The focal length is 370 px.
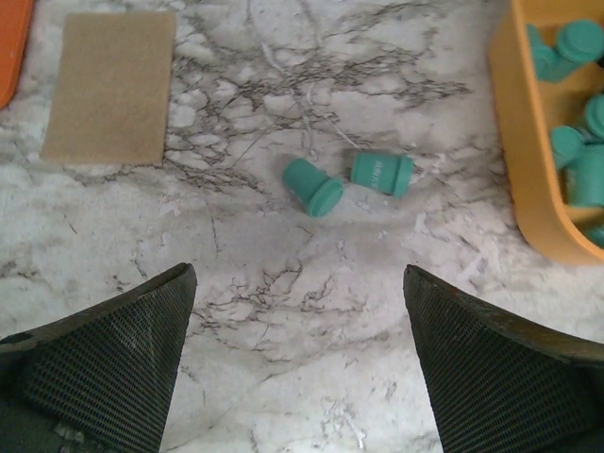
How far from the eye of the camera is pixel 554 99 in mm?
317

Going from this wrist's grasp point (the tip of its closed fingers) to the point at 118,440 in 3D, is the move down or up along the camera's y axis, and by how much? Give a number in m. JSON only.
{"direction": "down", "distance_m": 0.034}

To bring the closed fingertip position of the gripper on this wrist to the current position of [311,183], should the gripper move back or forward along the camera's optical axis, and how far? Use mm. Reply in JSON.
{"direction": "forward", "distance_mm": 122}

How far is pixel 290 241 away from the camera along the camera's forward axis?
0.292 m

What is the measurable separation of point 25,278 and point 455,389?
12.56 inches

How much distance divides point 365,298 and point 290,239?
0.074 meters

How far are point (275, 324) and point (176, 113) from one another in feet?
0.650

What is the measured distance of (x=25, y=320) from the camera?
10.98 inches

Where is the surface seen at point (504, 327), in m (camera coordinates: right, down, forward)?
(0.047, 0.023, 0.084)

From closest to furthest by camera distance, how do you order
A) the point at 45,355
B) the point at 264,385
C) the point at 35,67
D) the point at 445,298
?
the point at 45,355 < the point at 445,298 < the point at 264,385 < the point at 35,67

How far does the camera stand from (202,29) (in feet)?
1.119

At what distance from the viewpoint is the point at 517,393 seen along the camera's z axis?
0.071 meters

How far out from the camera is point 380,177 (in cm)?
27.6

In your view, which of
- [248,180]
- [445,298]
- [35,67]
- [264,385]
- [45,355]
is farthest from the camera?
[35,67]

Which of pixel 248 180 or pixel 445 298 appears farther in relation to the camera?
pixel 248 180

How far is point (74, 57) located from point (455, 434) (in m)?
0.402

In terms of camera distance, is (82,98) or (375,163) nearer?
(375,163)

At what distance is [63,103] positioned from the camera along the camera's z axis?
1.049ft

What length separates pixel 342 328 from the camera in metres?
0.276

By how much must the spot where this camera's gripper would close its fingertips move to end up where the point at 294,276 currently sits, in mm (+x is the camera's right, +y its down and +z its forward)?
(1, 20, 135)

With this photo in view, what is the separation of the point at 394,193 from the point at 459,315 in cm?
18.7

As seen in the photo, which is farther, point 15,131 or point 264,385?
point 15,131

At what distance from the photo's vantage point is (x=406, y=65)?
330 millimetres

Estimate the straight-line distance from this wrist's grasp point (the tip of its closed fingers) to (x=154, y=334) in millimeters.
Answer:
57

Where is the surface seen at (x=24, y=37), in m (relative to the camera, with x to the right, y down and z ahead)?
(-0.252, -0.173, 0.332)

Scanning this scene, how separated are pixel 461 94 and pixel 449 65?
3.1 centimetres

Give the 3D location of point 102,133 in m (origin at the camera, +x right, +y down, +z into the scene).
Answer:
(-0.168, -0.080, 0.309)
